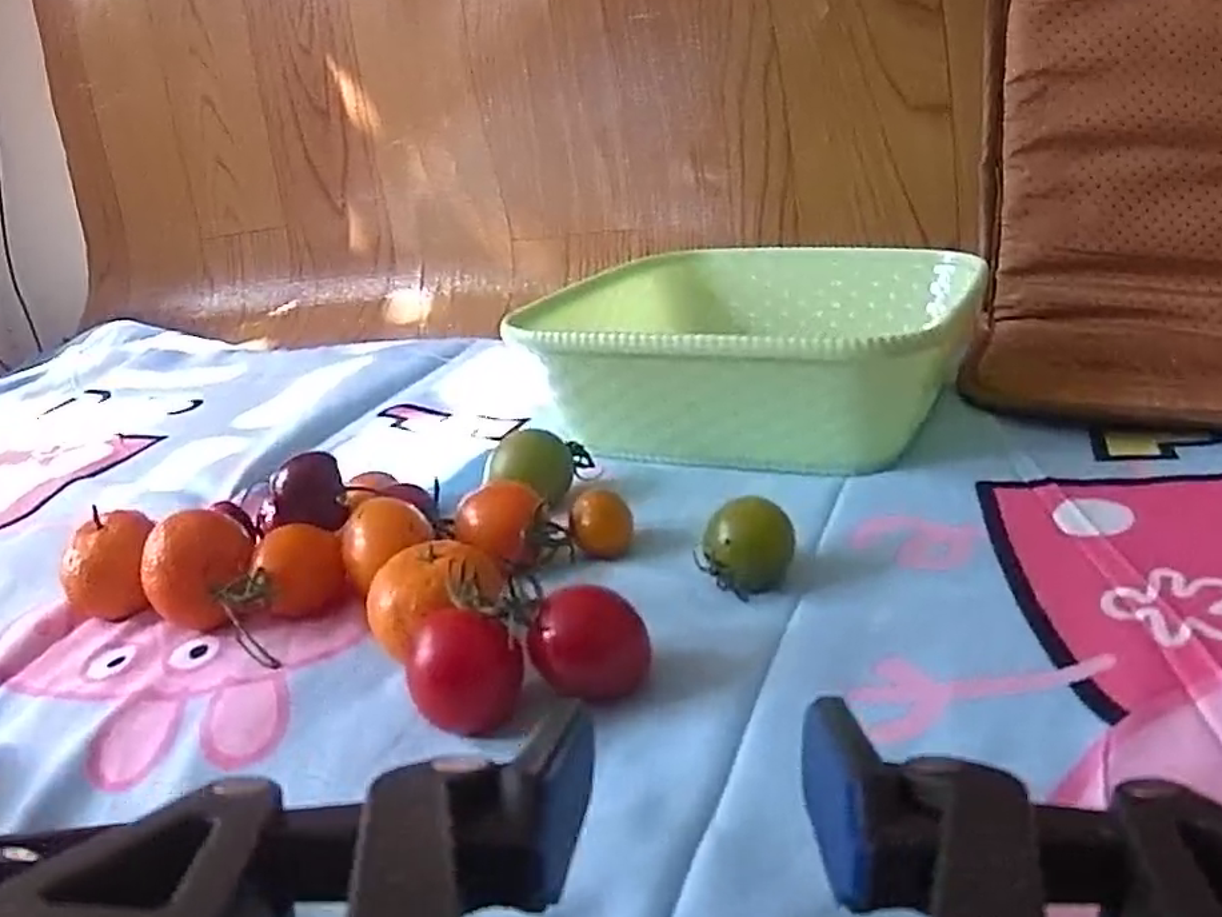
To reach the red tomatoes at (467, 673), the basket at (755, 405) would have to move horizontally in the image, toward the left.
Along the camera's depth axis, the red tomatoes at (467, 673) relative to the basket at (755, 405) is closer.
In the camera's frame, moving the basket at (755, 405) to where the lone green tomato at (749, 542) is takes 0.006 meters to the left, 0.044 meters down and 0.068 meters back.
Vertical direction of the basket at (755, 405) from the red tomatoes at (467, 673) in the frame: up
